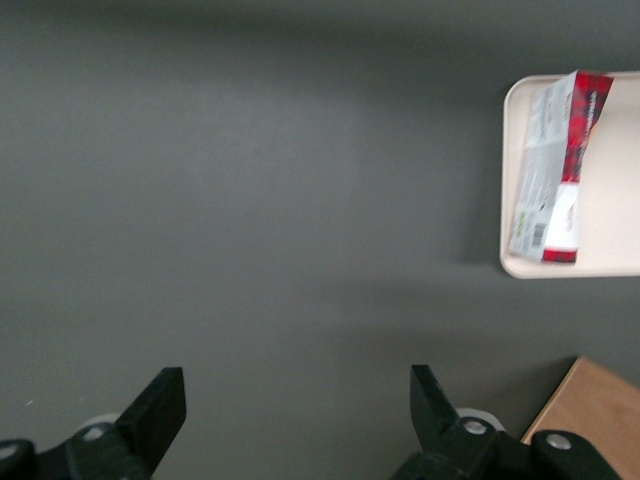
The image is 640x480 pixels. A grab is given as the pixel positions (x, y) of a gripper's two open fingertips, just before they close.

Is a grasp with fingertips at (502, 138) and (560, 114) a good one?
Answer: No

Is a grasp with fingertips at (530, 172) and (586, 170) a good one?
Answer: Yes

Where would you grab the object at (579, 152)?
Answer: [[532, 161], [585, 177]]

